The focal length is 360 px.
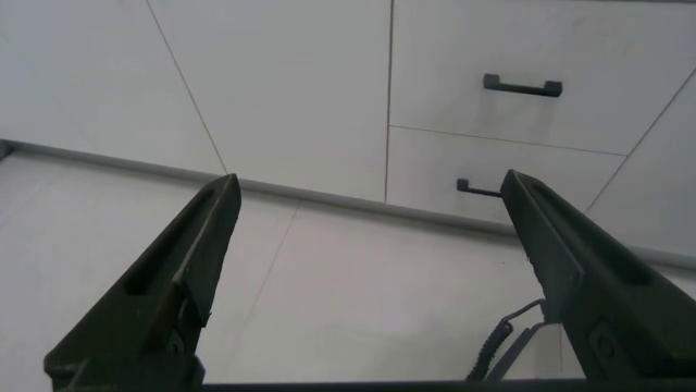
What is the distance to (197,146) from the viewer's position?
800 millimetres

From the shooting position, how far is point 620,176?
58.3cm

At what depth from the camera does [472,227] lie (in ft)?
2.77

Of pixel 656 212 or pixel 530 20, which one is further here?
pixel 656 212

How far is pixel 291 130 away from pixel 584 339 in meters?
0.65

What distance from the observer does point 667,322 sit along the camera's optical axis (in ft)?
0.22

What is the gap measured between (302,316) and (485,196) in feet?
1.44

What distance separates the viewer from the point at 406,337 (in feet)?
2.31

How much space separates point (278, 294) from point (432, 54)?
0.55m

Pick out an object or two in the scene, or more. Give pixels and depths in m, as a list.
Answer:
- pale tiled floor (348, 294): 0.763 m

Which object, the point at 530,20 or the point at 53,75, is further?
the point at 53,75

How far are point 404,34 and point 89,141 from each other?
84.0 cm

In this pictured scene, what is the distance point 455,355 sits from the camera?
683mm

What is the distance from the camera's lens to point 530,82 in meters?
0.50

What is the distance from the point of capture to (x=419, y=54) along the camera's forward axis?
0.51 m

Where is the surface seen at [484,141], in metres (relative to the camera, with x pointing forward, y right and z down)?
(0.594, 0.233, -0.102)

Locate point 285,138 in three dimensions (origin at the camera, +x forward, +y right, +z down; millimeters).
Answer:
(709, -119, -126)

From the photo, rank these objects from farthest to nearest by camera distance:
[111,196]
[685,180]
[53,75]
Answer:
[111,196], [53,75], [685,180]
